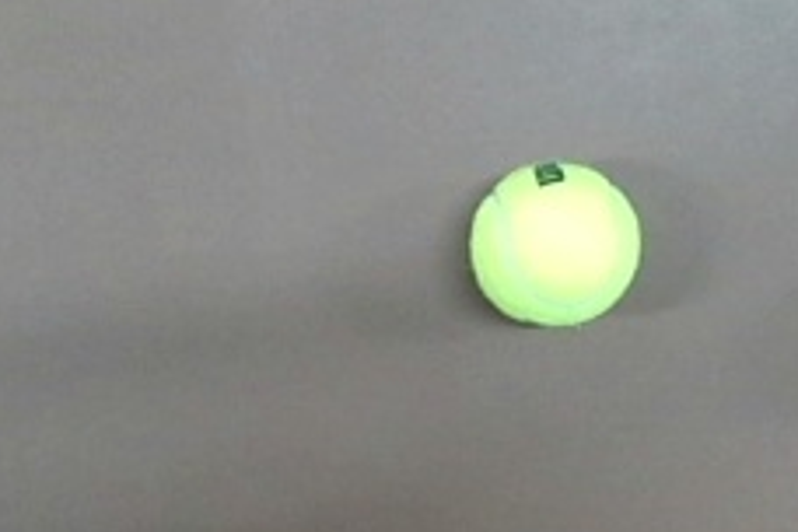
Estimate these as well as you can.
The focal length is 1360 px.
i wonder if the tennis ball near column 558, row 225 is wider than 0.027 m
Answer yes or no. yes
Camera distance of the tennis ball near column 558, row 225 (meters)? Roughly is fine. 0.52 m
